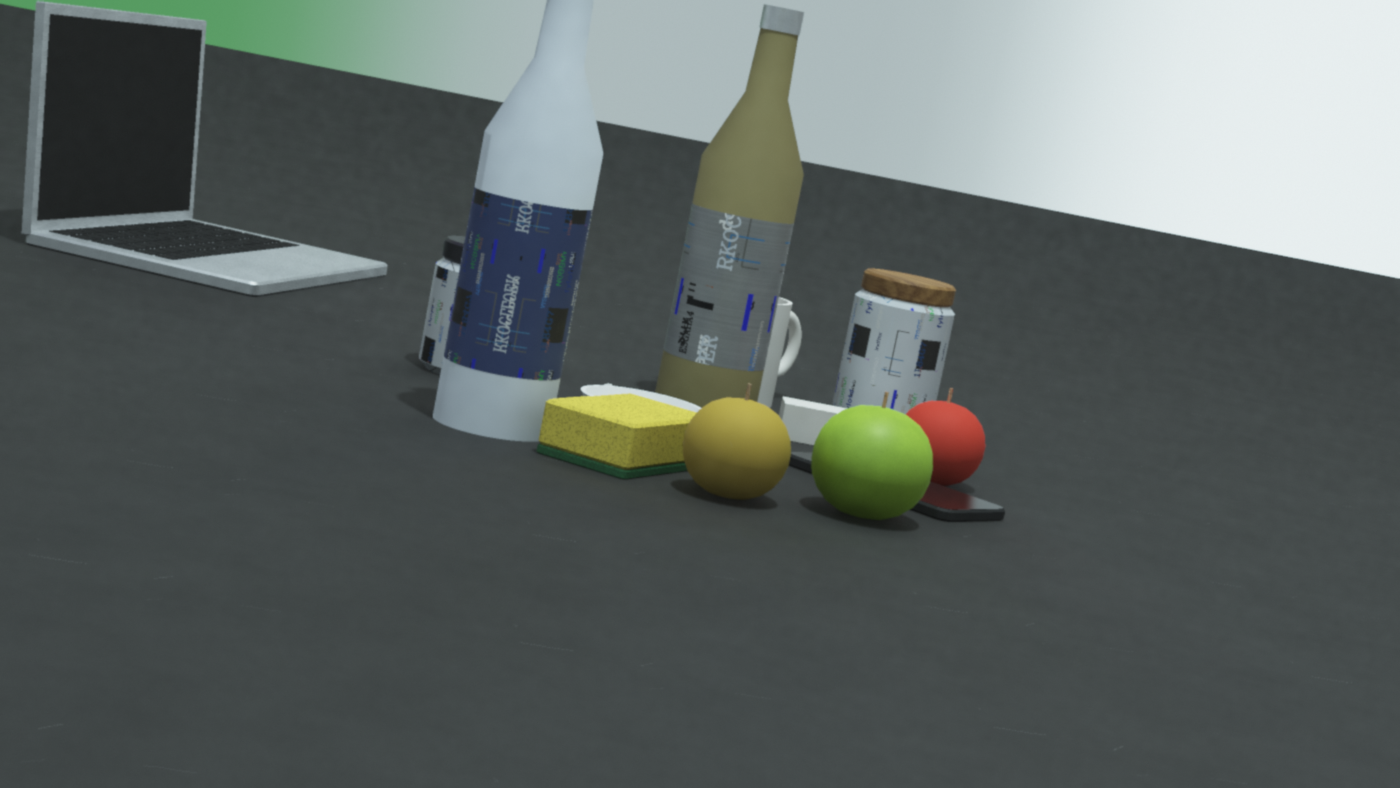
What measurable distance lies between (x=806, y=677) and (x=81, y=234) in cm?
106.3

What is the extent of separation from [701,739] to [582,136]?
608 mm

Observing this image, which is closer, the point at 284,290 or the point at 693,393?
the point at 693,393

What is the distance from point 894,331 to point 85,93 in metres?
0.724

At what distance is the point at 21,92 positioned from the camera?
335.9 cm

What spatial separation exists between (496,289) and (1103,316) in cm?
190.4

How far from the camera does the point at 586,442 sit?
1.426 meters

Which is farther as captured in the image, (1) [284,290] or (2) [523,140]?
(1) [284,290]

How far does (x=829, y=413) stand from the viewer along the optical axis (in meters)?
1.674

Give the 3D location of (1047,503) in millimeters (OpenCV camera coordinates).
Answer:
(243, 77, 1631)

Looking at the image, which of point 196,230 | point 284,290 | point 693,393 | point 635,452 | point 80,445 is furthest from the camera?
point 196,230

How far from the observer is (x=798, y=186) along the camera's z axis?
1694mm

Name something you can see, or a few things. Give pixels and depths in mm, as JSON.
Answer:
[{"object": "bottle", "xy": [738, 233], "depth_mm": 1675}, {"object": "laptop", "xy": [141, 158], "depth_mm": 2059}]

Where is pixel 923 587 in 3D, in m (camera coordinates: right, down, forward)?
(0.123, 0.106, 1.283)

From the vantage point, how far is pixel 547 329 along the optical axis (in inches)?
57.67

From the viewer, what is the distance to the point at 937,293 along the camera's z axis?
5.626ft

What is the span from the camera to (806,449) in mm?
1655

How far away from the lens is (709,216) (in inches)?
66.21
